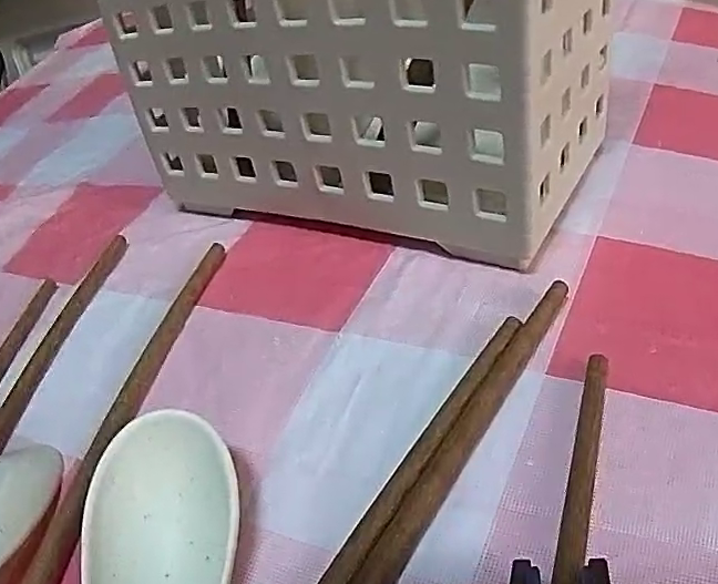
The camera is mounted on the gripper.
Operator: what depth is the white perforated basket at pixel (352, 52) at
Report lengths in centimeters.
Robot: about 16.6 cm
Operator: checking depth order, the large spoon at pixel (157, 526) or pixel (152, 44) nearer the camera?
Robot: the large spoon at pixel (157, 526)
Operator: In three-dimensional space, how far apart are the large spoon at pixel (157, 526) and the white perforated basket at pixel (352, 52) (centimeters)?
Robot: about 11.8 cm
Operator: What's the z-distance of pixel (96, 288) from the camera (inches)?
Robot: about 9.0 in
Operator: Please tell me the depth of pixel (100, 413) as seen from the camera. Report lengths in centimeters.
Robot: about 18.4 cm
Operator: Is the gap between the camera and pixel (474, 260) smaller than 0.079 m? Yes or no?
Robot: no
